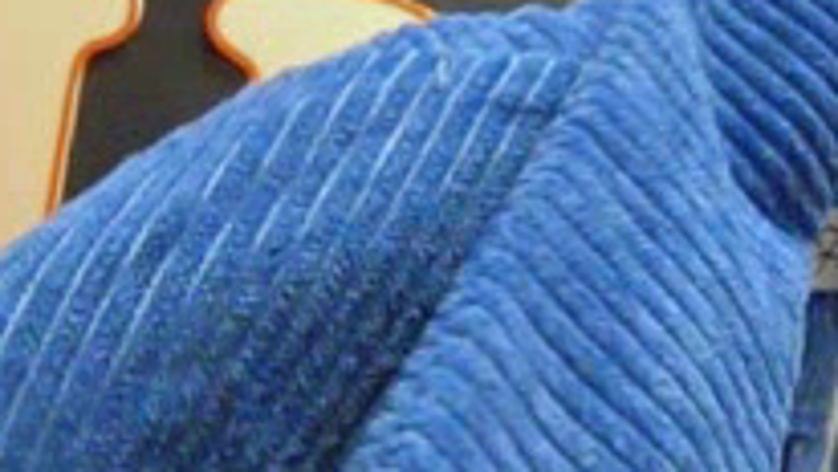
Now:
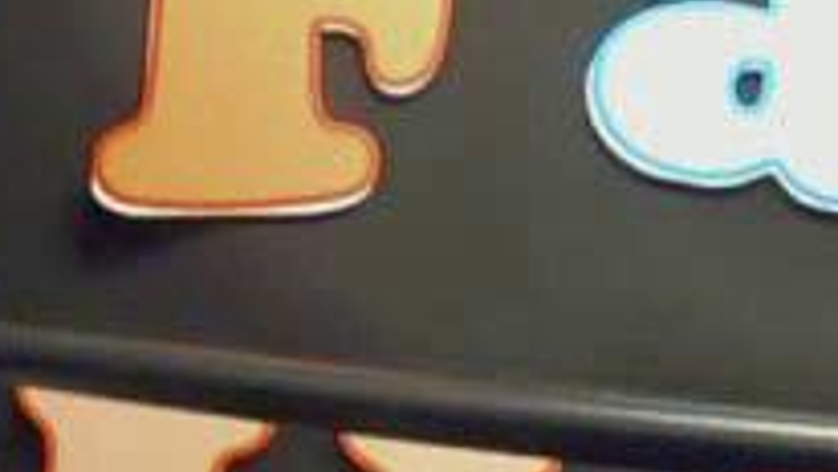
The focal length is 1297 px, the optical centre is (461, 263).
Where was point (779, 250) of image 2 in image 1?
out of view
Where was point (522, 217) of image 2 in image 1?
out of view
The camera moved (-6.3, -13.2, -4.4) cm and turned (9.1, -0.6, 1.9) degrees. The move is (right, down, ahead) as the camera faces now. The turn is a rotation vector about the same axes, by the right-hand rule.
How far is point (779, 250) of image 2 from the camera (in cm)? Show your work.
In image 1: out of view, so can't triangulate
Estimated depth ≈ 77.8 cm
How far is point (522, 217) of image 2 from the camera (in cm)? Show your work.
In image 1: out of view, so can't triangulate
Estimated depth ≈ 77.4 cm
